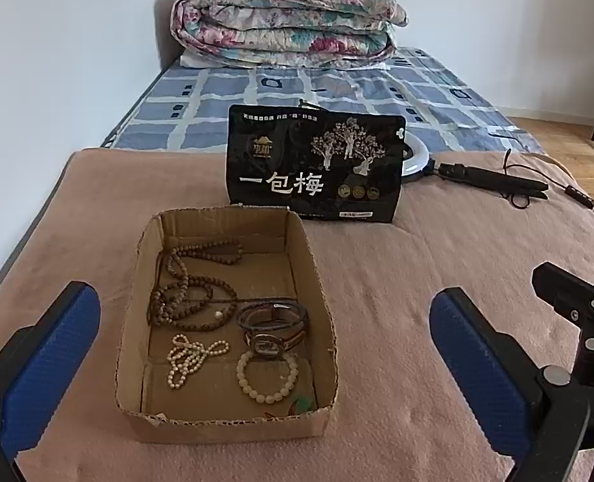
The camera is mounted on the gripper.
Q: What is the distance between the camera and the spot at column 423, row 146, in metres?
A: 0.699 metres from the camera.
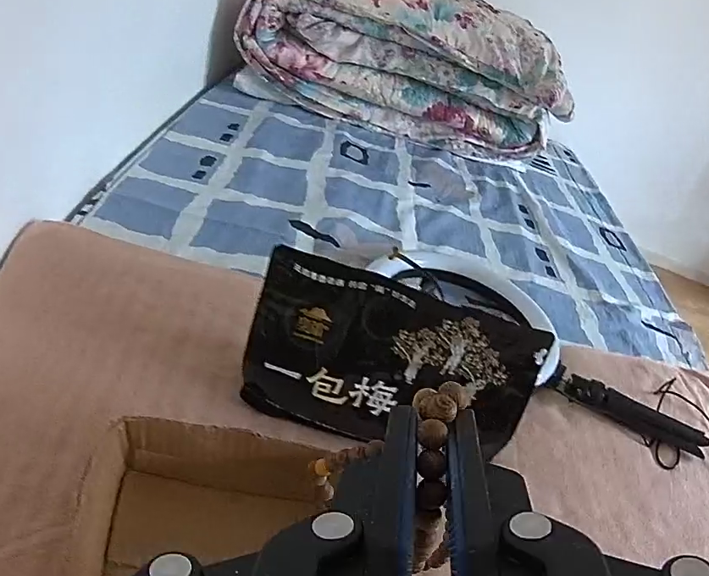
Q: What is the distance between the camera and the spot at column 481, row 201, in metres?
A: 0.955 metres from the camera.
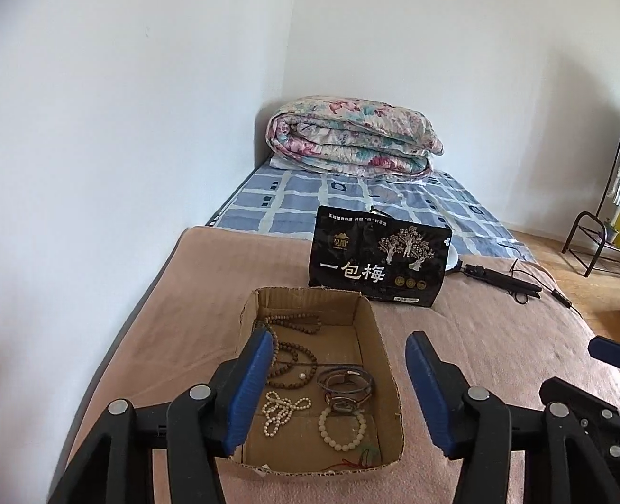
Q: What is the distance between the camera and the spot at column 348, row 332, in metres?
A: 0.431 metres from the camera.
